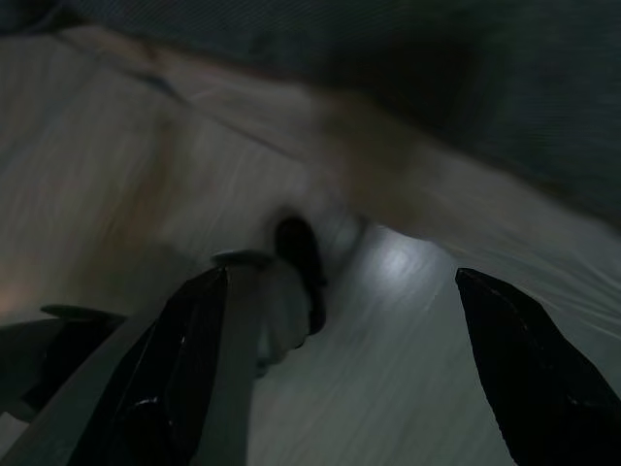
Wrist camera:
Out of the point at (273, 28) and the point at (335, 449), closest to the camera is the point at (273, 28).
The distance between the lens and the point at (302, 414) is 65.0 cm.
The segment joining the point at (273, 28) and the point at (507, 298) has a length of 11.1 cm.
